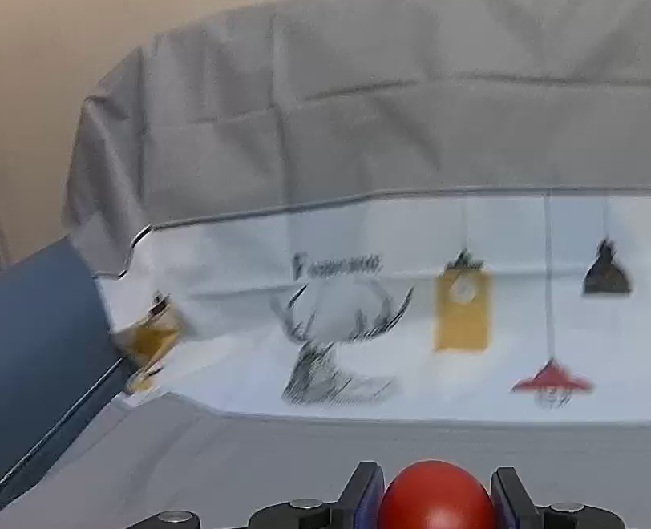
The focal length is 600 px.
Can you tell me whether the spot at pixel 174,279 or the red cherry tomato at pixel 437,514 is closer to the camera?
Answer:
the red cherry tomato at pixel 437,514
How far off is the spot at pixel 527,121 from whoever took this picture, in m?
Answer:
0.629 meters
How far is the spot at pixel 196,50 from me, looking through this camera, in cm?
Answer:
73.6 centimeters
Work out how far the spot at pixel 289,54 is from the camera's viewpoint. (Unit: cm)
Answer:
69.7 centimeters
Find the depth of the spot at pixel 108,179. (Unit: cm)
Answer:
73.7 centimeters
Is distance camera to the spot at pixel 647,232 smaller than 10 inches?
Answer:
nope
